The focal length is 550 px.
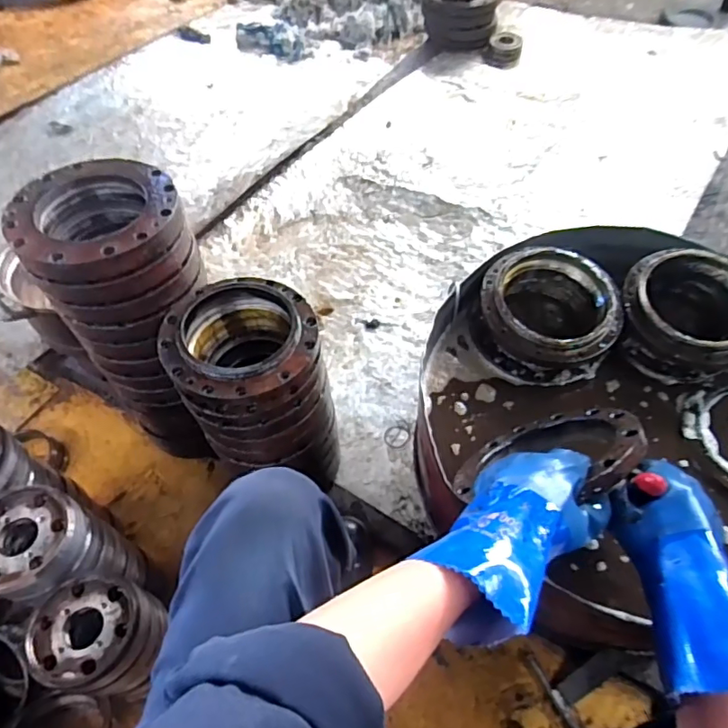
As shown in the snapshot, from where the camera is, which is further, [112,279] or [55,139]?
[55,139]

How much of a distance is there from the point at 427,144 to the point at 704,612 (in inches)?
57.21

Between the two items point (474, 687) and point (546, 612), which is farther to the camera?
point (474, 687)

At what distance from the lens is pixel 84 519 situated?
709 mm

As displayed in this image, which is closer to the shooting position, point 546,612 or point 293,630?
point 293,630

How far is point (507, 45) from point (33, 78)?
150.5cm

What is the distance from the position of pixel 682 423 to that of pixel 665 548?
12.84 inches

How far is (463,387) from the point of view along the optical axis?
2.448ft

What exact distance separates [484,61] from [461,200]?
69.2 centimetres

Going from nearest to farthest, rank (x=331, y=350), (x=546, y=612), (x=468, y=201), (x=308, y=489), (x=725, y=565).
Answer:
(x=725, y=565) < (x=308, y=489) < (x=546, y=612) < (x=331, y=350) < (x=468, y=201)

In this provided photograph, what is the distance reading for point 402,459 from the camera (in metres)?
0.997

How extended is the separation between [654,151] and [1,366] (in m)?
1.686

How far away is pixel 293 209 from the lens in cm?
142.4

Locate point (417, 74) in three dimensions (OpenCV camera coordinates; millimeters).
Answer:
(175, -908, 1765)

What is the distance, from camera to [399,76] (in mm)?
1751

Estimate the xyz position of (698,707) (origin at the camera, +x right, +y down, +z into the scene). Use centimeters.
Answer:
(24.2, 24.9, 36.7)

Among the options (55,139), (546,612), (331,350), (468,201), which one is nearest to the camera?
(546,612)

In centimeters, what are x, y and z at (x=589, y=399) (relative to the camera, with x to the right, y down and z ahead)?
(31.5, 5.0, 73.7)

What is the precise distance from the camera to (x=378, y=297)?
4.109 feet

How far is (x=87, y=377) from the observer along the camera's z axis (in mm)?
1166

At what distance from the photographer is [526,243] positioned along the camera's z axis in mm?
838

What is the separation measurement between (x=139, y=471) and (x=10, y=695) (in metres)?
0.375

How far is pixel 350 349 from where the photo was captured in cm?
117.1
